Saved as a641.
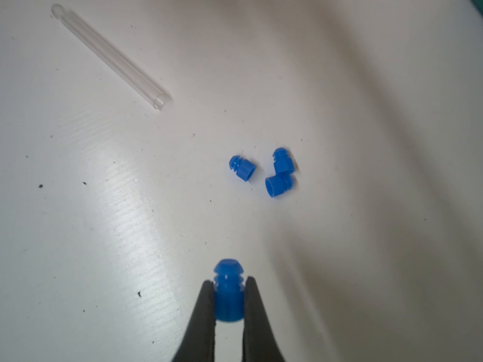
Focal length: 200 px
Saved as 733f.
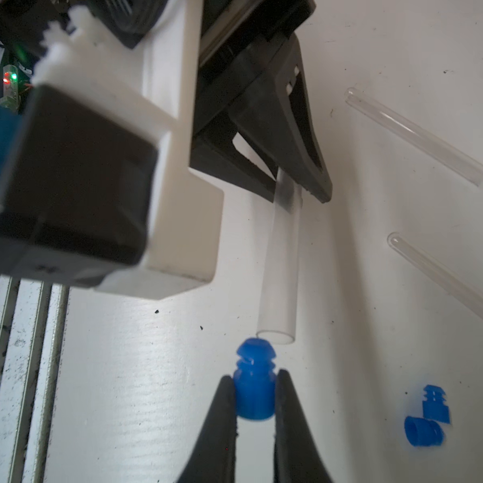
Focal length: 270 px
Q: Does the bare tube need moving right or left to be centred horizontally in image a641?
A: right
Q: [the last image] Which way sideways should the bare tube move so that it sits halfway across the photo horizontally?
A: left
